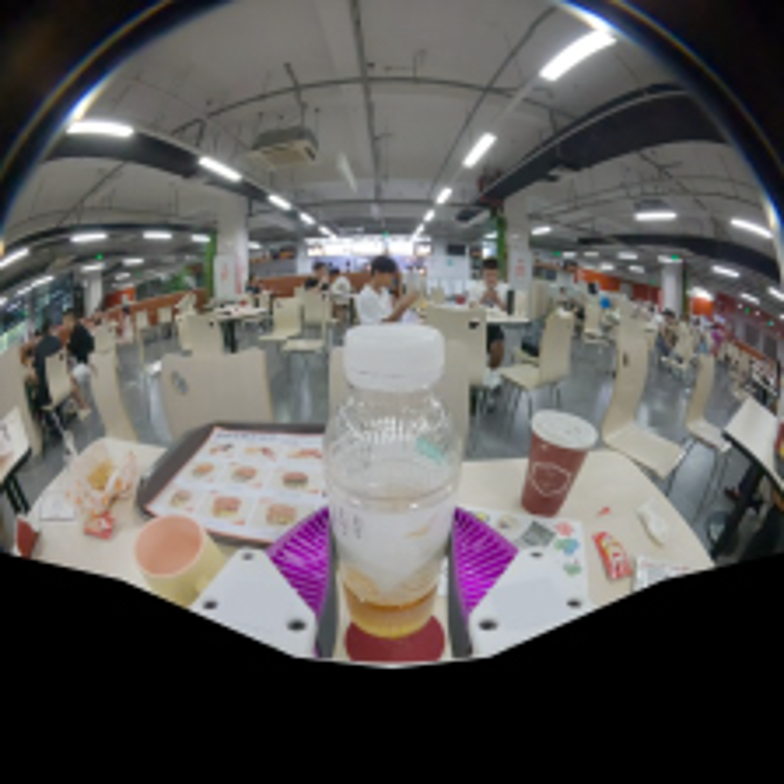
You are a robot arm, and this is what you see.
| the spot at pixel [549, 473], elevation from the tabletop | 3 inches |
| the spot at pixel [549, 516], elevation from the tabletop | 0 inches |
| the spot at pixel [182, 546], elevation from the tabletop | 2 inches |
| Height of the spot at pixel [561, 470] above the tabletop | 3 inches |
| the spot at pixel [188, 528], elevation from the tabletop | 3 inches |
